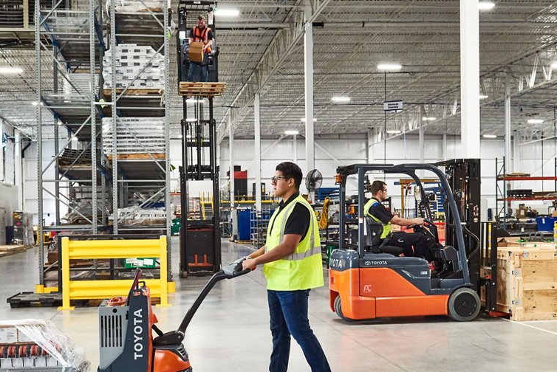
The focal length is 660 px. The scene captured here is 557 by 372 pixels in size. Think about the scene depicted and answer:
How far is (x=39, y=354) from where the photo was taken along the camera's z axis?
4.67 m

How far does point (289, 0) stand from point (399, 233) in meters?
13.9

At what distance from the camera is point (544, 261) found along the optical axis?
9.06 meters

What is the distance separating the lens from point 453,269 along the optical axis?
9271 millimetres

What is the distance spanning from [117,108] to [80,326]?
5.12 meters

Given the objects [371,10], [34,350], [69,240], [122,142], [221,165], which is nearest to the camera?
[34,350]

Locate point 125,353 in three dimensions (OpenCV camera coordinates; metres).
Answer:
(-1.06, 1.16, 4.52)

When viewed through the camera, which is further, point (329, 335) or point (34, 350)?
point (329, 335)

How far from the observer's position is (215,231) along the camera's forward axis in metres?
15.1

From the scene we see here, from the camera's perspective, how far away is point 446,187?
8.71m

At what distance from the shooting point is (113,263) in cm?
1191

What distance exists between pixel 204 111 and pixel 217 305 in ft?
94.7

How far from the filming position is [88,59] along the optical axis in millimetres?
13936

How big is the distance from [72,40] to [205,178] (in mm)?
5073

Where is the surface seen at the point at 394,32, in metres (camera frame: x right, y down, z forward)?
(4.21, -5.54, 24.75)

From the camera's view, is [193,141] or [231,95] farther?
[231,95]

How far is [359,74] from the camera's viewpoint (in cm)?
3135

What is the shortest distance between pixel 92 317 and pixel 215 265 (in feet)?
20.4

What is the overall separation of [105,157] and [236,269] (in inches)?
327

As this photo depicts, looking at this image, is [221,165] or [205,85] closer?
[205,85]

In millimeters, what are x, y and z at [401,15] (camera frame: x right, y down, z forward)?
(4120, -5694, 22954)

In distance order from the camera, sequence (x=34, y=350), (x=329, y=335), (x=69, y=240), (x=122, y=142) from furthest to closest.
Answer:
(x=122, y=142), (x=69, y=240), (x=329, y=335), (x=34, y=350)

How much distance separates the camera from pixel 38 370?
4.62 meters
